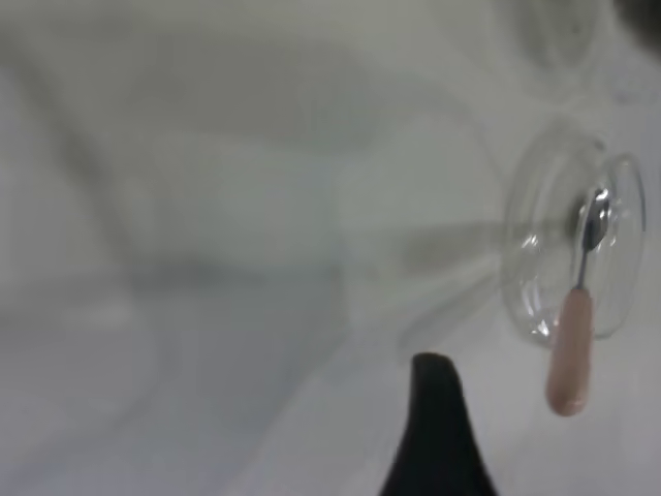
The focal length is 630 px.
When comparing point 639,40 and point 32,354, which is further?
point 639,40

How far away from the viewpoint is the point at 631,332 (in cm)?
35.7

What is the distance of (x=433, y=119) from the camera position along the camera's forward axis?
0.20 meters

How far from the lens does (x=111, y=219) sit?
12.5cm

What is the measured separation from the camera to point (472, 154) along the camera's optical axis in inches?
8.60

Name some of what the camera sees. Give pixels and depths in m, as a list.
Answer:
- spoon (570, 357): 0.191 m

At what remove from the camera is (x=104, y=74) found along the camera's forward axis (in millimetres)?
121

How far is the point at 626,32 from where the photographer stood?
304mm

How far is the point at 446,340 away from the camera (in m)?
0.22

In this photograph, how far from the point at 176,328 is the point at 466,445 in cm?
7.3

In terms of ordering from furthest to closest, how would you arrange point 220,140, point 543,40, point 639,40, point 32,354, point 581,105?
1. point 639,40
2. point 581,105
3. point 543,40
4. point 220,140
5. point 32,354

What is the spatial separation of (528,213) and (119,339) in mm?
174

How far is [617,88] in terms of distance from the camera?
302mm

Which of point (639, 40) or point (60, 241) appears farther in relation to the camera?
point (639, 40)

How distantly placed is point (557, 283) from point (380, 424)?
122 millimetres

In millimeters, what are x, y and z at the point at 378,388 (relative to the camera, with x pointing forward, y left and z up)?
(194, -13, -41)

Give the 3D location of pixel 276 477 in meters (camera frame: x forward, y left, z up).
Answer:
(0.166, 0.016, -0.058)
